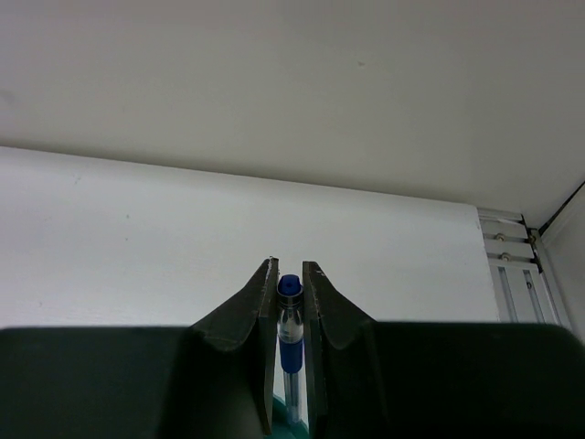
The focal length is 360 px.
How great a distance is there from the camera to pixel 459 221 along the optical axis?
0.451 m

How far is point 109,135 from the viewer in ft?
1.556

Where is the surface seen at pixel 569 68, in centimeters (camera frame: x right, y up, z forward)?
(25.5, 13.7, 32.5)

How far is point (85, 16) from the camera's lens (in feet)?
1.141

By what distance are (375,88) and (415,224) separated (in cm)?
17.5

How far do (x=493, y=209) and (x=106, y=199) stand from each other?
51.0 cm

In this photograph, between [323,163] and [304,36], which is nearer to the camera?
[304,36]

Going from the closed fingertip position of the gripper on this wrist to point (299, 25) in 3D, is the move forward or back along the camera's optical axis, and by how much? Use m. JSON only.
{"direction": "forward", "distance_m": 0.179}

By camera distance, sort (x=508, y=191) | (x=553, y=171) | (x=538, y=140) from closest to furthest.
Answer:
(x=538, y=140) < (x=553, y=171) < (x=508, y=191)

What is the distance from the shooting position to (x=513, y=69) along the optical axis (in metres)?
0.332

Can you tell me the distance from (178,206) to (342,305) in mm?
395

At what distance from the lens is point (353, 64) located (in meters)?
0.351

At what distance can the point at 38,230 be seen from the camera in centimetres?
42.8

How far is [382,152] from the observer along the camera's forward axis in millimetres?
433

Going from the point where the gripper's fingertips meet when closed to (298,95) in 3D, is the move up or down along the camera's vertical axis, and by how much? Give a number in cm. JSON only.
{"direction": "up", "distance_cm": 15.3}

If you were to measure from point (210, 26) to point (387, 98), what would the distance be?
189 millimetres

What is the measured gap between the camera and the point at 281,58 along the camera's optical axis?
356 mm

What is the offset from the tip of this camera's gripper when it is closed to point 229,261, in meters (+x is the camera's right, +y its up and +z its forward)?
(-0.067, -0.028, 0.260)

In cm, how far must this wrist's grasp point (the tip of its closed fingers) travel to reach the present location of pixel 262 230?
28.9

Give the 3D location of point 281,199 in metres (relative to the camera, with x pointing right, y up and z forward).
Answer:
(-0.011, 0.023, 0.465)

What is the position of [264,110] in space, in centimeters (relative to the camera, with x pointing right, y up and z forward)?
(-2.8, 12.2, 40.9)

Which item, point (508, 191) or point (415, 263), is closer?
point (415, 263)

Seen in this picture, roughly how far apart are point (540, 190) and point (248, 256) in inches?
14.63

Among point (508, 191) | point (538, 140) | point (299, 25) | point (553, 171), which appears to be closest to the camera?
point (299, 25)

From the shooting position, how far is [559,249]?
458 mm

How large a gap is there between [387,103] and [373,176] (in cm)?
10.8

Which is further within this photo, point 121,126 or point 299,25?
point 121,126
